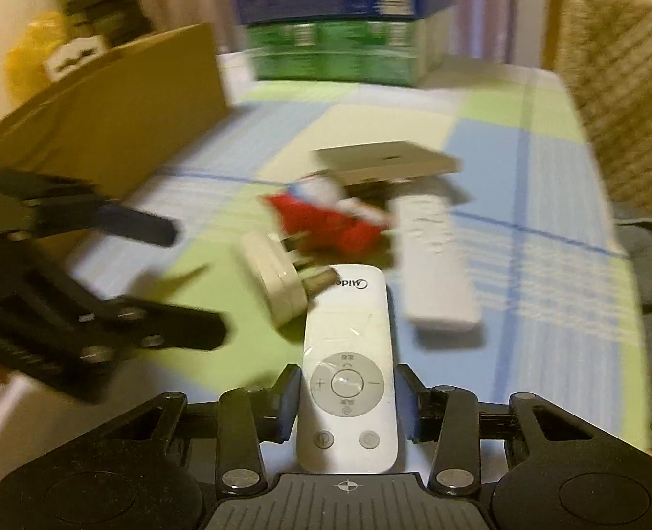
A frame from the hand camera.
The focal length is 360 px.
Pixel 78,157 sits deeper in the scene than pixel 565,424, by 7.9 in.
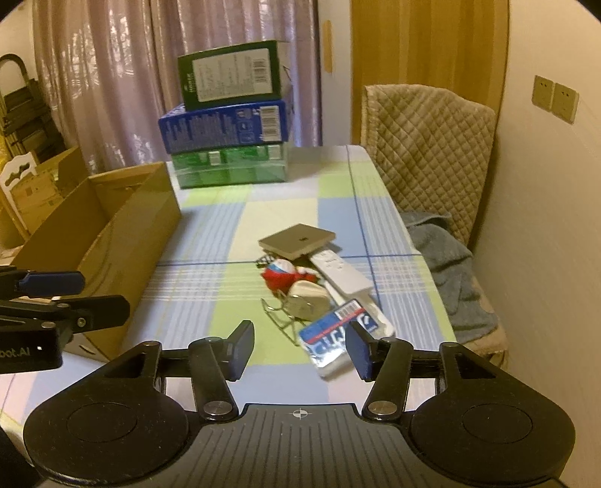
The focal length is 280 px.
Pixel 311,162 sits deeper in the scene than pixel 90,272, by 16.3 in.
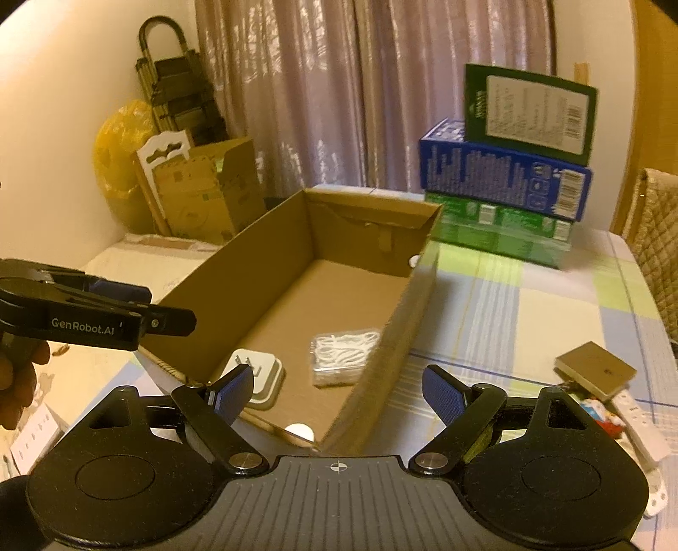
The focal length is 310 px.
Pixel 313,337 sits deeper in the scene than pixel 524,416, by 12.9 in.
